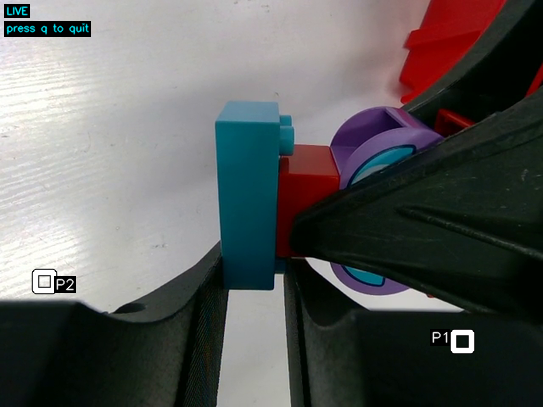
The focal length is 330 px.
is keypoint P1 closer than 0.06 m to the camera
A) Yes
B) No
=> A
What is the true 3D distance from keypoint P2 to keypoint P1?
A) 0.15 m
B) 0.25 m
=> B
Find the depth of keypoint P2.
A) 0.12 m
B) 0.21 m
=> B
